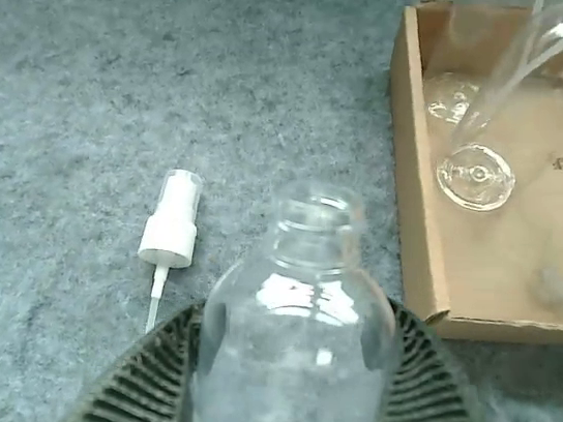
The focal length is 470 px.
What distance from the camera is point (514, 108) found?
9.87 inches

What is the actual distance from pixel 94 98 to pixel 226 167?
83 millimetres

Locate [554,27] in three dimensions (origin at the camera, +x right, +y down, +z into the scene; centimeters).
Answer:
(8.6, -5.8, 14.9)

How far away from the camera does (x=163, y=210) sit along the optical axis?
8.08 inches

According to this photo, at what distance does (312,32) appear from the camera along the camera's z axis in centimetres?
27.4

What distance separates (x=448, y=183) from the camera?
0.230 meters

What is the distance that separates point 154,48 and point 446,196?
17.9 centimetres

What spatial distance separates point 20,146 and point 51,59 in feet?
0.188

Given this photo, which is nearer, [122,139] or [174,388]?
[174,388]

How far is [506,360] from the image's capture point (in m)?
0.196

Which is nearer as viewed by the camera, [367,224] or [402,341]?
[402,341]

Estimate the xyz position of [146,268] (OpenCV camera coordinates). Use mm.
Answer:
(-61, 26, 212)

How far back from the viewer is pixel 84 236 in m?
0.218

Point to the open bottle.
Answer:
(297, 282)

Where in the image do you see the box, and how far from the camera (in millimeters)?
(415, 157), 195 millimeters

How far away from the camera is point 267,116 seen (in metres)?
0.248

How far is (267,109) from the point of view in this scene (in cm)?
25.0

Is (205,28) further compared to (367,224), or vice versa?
(205,28)

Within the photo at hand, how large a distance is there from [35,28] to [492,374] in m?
0.298
